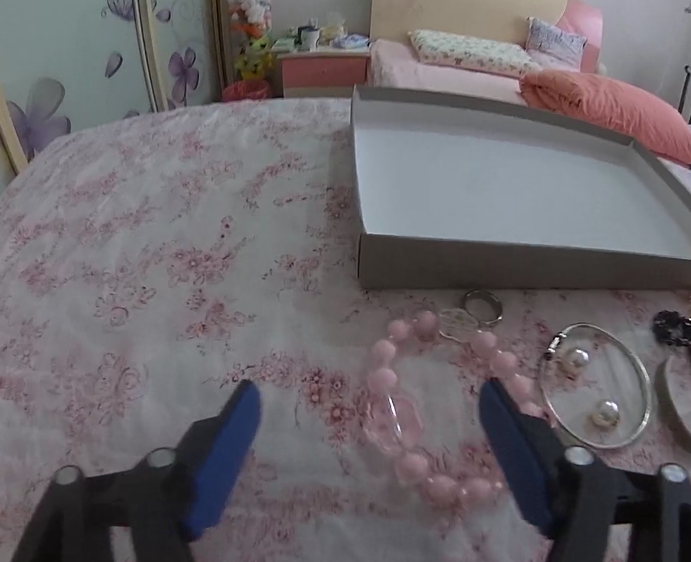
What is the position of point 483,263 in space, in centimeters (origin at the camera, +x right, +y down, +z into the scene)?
(6.5, -0.9, 16.2)

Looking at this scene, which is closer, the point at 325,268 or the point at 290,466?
the point at 290,466

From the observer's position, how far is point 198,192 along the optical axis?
23.7 cm

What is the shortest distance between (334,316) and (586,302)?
14.4cm

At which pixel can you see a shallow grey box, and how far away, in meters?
(538, 266), 0.163 meters

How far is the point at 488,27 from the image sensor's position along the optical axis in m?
1.604

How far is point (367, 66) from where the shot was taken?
1.609 meters

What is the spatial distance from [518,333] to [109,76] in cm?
134.9

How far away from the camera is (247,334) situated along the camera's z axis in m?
0.160

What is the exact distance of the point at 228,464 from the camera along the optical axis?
8.2 cm

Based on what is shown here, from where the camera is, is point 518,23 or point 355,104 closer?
point 355,104

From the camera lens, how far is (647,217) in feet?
0.780

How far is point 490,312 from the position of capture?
0.170m

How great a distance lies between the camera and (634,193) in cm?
26.2

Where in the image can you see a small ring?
(481, 305)

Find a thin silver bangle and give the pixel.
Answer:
[596, 380]

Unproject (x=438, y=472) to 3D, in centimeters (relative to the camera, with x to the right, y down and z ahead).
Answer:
(3.4, 7.2, 11.9)

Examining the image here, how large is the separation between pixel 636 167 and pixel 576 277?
265 millimetres

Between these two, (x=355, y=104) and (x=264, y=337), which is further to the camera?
(x=355, y=104)

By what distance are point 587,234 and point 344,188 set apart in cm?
17.6

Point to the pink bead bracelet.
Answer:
[413,397]
